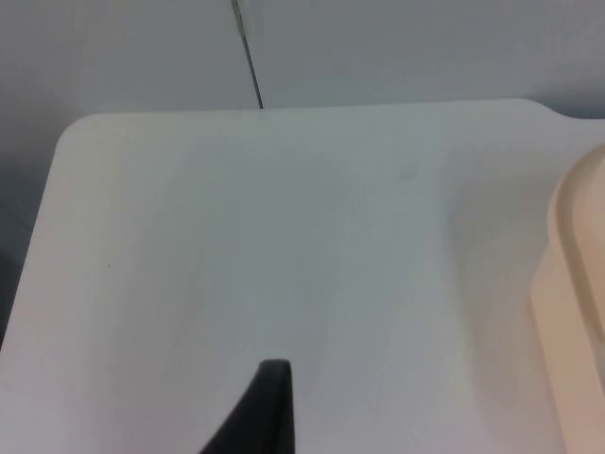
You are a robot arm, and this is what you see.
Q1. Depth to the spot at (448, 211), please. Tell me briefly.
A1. About 52.5 centimetres from the camera.

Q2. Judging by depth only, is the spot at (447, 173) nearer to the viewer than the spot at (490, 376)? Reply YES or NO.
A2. NO

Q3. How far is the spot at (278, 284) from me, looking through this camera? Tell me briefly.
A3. It's about 50.5 centimetres away.

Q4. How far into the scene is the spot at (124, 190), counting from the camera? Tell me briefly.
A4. Roughly 56.9 centimetres from the viewpoint.

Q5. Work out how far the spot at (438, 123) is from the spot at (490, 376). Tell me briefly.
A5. Just about 25.2 centimetres.

